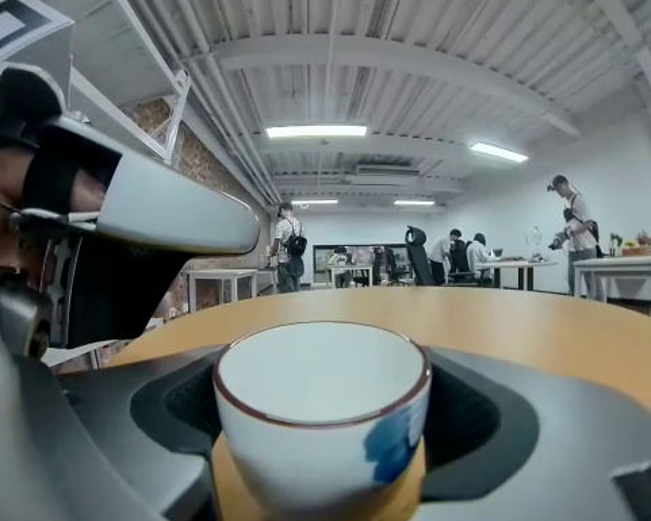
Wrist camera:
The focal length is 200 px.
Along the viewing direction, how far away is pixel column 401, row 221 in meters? 4.9 m
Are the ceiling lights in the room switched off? No, the ceiling lights are switched on.
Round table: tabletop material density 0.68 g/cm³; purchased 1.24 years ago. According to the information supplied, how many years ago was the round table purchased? The round table was purchased 1.24 years ago.
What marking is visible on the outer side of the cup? A blue, painted floral-like design
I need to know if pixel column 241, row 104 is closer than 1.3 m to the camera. No
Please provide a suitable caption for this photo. A small cup stands on a wooden table before a robotic gripper, with people working in the bright room behind it.
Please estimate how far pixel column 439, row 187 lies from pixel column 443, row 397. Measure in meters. 5.6 m
